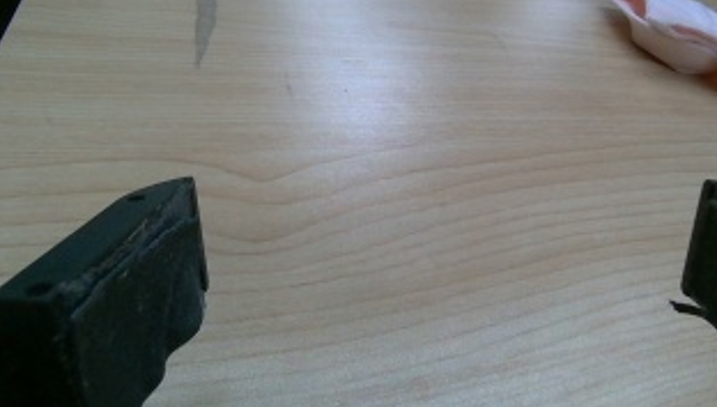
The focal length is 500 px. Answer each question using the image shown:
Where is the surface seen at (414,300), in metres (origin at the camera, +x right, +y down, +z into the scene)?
(0.016, 0.027, 0.140)

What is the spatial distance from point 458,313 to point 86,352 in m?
0.099

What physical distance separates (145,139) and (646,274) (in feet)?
0.561

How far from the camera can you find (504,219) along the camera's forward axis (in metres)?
0.166

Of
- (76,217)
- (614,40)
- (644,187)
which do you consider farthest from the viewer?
(614,40)

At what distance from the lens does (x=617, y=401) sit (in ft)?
0.414

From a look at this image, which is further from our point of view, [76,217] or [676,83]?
[676,83]

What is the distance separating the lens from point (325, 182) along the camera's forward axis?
0.167 meters

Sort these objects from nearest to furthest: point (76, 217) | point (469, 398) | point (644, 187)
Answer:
point (469, 398) → point (76, 217) → point (644, 187)

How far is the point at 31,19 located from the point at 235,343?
17.0 cm

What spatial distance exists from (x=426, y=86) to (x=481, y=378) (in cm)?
13.0

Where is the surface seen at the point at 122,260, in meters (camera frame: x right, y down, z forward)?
(-0.031, 0.008, 0.069)

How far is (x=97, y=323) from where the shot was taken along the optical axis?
6.4cm

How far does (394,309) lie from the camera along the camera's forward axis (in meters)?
0.138

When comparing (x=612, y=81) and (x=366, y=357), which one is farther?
(x=612, y=81)

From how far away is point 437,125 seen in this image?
19.7cm

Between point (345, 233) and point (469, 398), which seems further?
point (345, 233)

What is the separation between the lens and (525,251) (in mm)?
158

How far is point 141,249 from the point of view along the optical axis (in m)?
0.073

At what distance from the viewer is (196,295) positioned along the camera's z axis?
0.090m

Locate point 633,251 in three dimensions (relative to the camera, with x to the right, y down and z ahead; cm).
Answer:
(9.3, 1.6, 16.3)

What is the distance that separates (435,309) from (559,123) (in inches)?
4.57

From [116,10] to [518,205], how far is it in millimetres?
189
